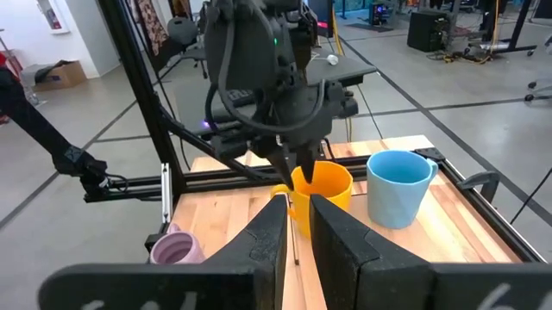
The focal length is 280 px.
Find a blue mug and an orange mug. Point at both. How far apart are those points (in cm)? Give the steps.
Blue mug: pixel (397, 187), depth ≈ 37.8 cm
Orange mug: pixel (327, 184), depth ≈ 44.3 cm
Difference across the image ≈ 8.3 cm
Depth difference = 44.3 - 37.8 = 6.5 cm
Straight-line distance = √(difference across the image² + depth difference²) = √(8.3² + 6.5²) = 10.5 cm
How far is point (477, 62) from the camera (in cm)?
381.0
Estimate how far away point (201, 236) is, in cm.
64.9
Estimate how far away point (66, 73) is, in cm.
460.7
